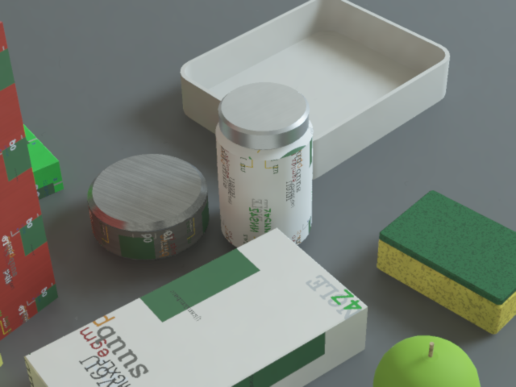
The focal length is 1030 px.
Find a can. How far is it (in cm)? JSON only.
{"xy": [148, 206], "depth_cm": 71.4}
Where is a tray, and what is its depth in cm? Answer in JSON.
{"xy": [328, 72], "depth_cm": 89.7}
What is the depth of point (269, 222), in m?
0.699
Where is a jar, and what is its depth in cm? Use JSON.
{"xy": [264, 163], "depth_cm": 66.6}
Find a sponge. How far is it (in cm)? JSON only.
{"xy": [454, 259], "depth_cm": 67.0}
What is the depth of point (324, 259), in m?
0.721
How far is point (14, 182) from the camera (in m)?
0.618
